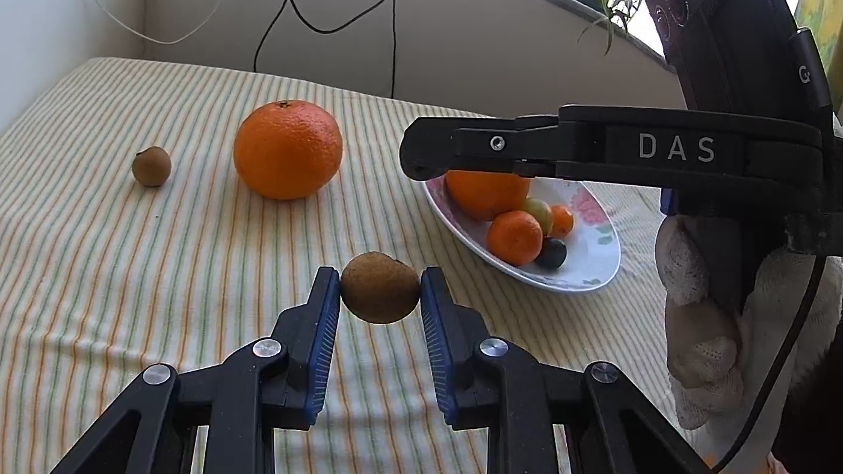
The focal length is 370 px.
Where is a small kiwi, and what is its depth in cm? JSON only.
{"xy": [379, 286], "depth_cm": 11.7}
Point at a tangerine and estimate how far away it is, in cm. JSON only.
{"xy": [289, 145], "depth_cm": 21.3}
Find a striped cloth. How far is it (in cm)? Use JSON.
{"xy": [85, 278], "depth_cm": 14.4}
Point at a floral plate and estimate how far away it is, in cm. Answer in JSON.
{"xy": [592, 261], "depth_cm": 24.1}
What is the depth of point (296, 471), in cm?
11.3
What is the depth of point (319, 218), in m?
0.24
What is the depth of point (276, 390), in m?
0.07
